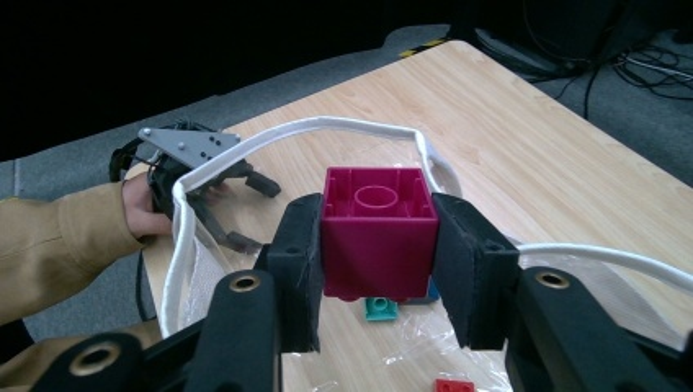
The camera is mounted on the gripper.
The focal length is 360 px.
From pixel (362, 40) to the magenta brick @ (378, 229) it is 1.63 m.
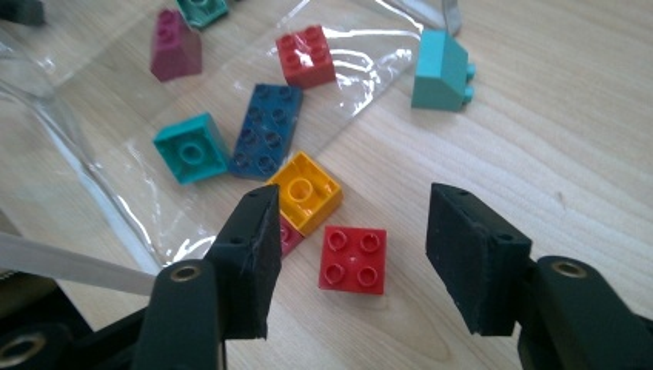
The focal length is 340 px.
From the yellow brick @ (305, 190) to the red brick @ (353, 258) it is 0.05 m.
